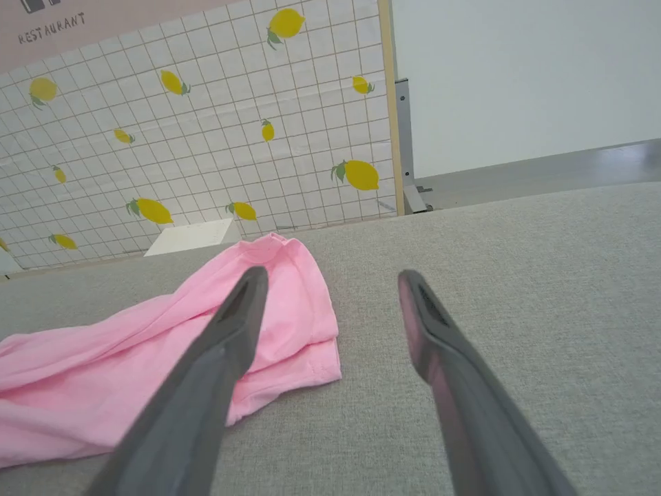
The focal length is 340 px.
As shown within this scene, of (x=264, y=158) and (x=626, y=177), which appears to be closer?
(x=264, y=158)

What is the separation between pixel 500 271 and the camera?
0.283m

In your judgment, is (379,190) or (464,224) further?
(379,190)

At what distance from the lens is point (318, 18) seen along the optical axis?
26.56 inches

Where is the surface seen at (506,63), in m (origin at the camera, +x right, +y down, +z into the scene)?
(0.448, -0.470, 0.864)

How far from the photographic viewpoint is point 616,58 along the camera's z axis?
851 mm

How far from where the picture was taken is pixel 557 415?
18.5 centimetres

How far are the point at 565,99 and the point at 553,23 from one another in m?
0.199

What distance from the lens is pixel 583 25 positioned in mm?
812

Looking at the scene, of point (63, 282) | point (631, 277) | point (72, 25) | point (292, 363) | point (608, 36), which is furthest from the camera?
point (608, 36)

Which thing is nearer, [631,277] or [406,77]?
[631,277]

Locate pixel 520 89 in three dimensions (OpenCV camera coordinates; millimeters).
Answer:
(503, -418, 901)

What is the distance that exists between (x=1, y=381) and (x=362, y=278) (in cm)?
28.7

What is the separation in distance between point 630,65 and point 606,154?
0.242 metres

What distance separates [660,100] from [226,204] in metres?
1.213

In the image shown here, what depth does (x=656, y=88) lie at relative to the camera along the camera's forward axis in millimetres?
889

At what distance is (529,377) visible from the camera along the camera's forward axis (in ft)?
0.672

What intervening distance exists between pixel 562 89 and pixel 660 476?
1.020 metres

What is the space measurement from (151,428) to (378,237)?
322 mm

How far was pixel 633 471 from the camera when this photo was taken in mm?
158

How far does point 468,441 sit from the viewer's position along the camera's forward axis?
6.3 centimetres

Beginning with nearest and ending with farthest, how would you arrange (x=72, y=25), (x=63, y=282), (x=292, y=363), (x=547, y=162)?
(x=292, y=363)
(x=63, y=282)
(x=72, y=25)
(x=547, y=162)

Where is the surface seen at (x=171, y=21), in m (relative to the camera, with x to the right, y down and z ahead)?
(-0.326, -0.468, 0.679)
